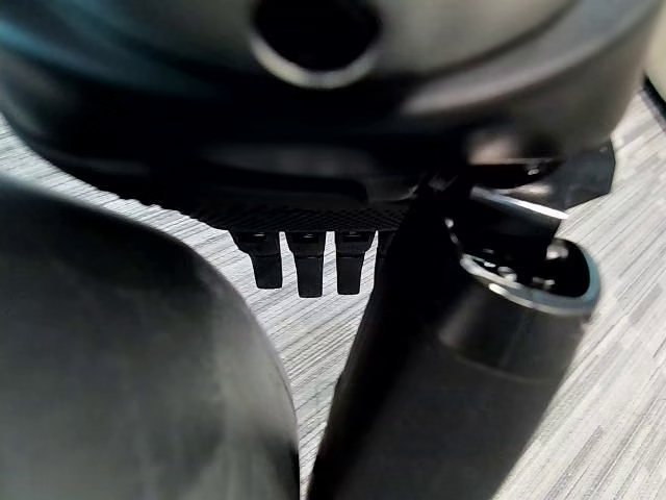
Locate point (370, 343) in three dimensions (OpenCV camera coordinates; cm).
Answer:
(0.5, 1.8, 7.1)

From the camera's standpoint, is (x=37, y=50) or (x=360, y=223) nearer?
(x=37, y=50)

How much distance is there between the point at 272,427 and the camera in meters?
0.07

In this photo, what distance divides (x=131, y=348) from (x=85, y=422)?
2.0 centimetres

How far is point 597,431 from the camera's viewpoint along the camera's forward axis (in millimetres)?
749

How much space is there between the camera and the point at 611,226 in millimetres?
863

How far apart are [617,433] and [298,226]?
1.05 metres

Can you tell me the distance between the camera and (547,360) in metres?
0.06

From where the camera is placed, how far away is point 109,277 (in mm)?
58

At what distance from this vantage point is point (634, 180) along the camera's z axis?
0.91 m

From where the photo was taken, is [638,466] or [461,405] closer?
[461,405]

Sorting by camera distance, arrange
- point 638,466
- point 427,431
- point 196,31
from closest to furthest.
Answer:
point 196,31, point 427,431, point 638,466

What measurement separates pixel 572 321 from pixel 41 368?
0.10 meters

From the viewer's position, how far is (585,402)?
754 mm

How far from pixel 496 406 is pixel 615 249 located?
41.55 inches

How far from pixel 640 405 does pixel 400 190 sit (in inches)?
43.38

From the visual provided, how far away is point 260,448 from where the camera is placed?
0.07 m

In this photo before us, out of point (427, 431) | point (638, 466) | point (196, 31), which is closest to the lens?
point (196, 31)

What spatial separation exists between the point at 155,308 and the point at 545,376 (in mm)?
79

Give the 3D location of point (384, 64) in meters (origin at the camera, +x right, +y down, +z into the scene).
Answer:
(0.006, -0.030, 0.049)

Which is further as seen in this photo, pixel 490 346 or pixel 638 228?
pixel 638 228

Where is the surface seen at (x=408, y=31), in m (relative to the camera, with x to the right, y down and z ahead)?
(0.009, -0.034, 0.046)

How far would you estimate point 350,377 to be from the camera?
77mm
